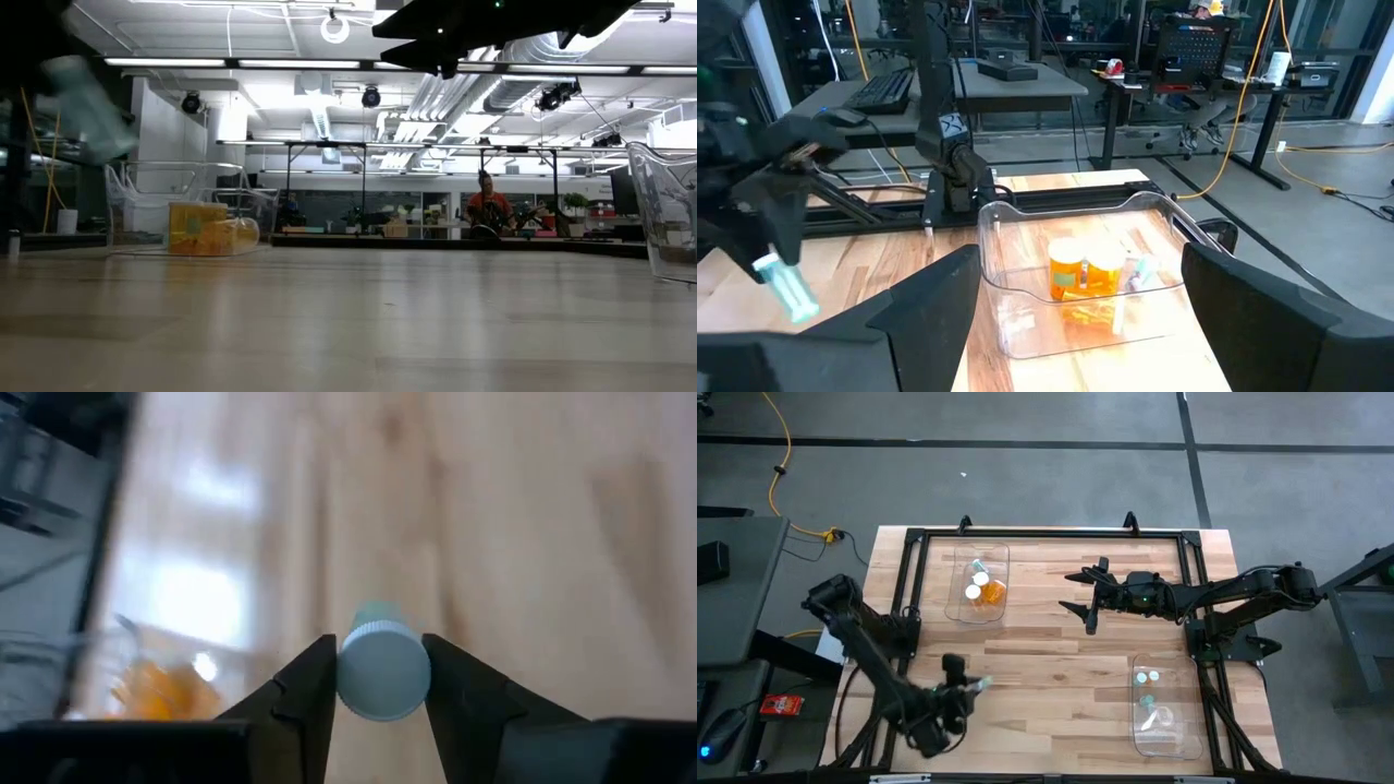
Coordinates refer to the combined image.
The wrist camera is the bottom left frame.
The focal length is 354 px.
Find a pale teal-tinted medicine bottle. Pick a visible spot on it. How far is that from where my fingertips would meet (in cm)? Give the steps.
Where the fingertips would meet: pixel (383, 652), depth ≈ 11.0 cm
Pale teal-tinted medicine bottle: pixel (380, 669), depth ≈ 9.2 cm
Ahead = object depth − fingertip depth = 9.2 − 11.0 = -1.8 cm
Right of the fingertips ≈ -0.2 cm
Down from the fingertips ≈ 0.1 cm
Straight-line distance = √(ahead² + right² + down²) = √((-1.8)² + (-0.2)² + 0.1²) = 1.8 cm
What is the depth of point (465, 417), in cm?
25.8
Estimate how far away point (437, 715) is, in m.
0.09
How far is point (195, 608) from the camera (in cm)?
36.9
